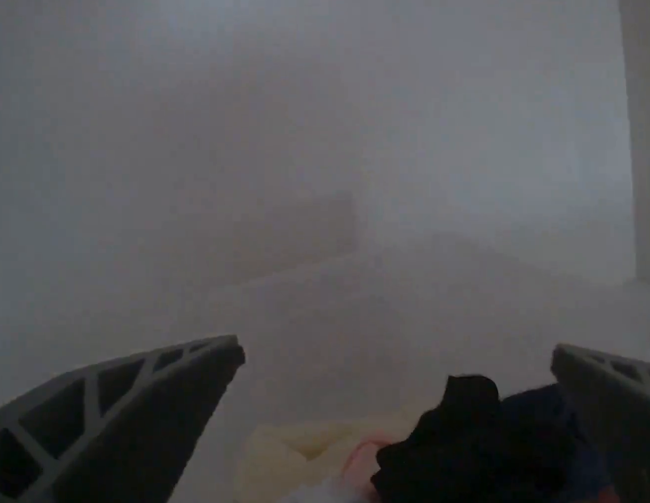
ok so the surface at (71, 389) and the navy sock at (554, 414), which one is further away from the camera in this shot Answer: navy sock at (554, 414)
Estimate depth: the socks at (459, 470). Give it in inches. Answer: 10.2
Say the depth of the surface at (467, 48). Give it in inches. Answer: 23.6
